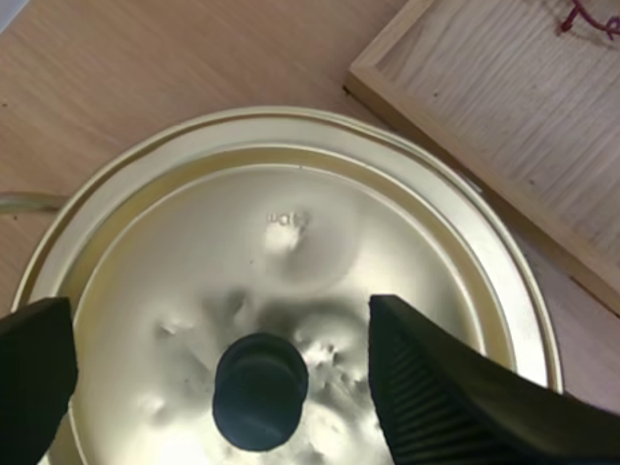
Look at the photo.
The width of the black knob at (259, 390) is 2.4 centimeters.
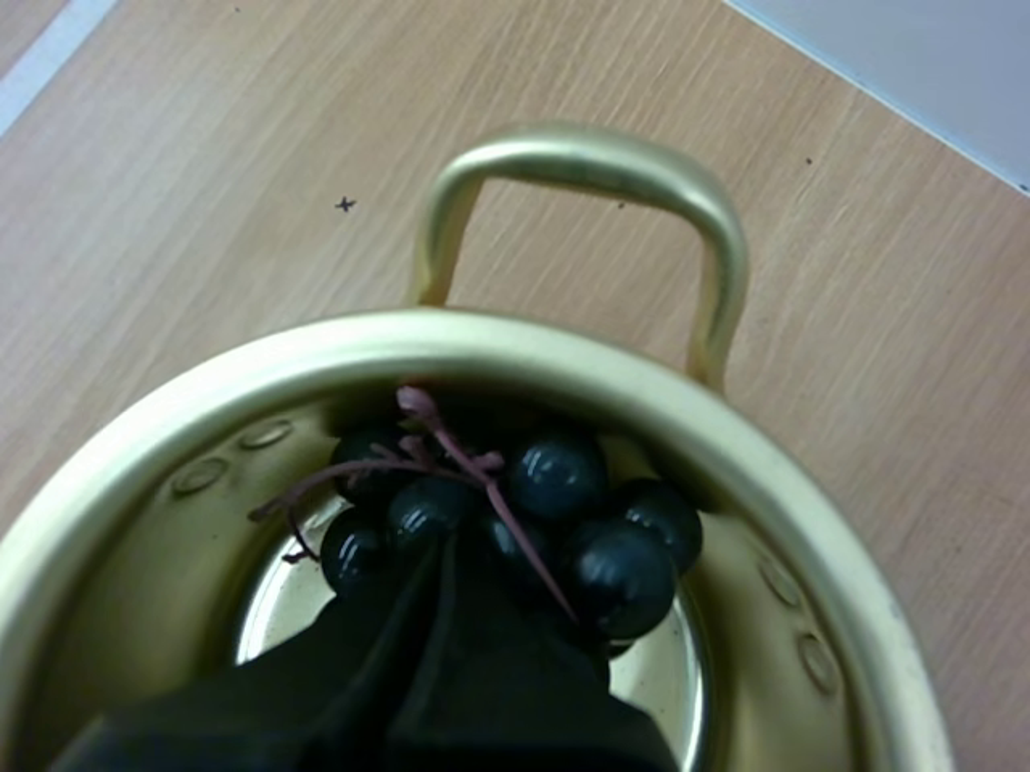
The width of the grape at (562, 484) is 1.8 centimeters.
